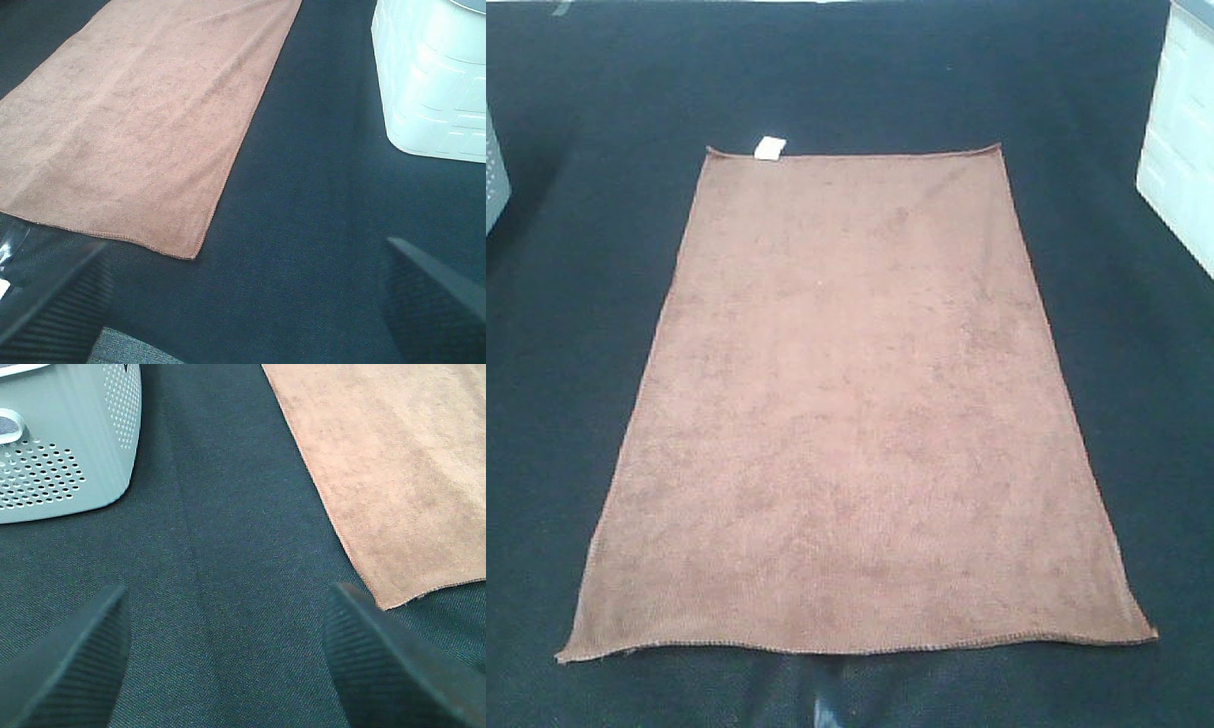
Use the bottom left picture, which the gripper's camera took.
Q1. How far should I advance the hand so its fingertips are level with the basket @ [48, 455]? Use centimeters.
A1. 29.0

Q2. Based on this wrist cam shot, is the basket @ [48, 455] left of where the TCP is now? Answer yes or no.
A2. yes

